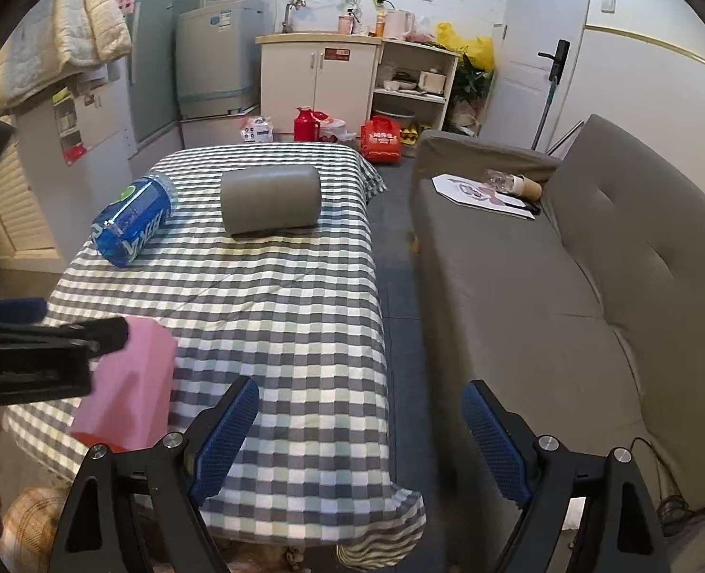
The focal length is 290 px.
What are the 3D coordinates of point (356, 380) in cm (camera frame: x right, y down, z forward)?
(0.2, 6.6, 20.0)

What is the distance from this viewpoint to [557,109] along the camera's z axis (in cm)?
89.8

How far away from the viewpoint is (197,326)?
0.22m

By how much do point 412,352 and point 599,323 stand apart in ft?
1.75

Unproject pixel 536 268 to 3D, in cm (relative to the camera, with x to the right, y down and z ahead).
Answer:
(47.6, -5.3, 65.4)

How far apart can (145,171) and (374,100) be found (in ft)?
4.97

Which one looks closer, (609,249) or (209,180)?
(209,180)

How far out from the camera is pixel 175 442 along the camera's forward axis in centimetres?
6.5

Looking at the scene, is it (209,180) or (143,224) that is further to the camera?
(209,180)

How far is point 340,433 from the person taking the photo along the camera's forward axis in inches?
6.78

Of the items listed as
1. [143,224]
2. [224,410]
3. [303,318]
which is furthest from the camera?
[143,224]

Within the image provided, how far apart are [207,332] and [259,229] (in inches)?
4.96

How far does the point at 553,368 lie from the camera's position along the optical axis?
1.480ft

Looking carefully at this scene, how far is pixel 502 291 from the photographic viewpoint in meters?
0.58

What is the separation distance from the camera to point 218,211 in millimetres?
338

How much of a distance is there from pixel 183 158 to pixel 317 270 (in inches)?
16.65

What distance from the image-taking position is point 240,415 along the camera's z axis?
91mm

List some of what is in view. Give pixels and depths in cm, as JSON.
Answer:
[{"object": "bottle", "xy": [132, 218], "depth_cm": 24.2}, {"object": "grey sofa", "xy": [577, 290], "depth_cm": 61.6}, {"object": "pink cup", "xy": [132, 385], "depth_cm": 13.4}]
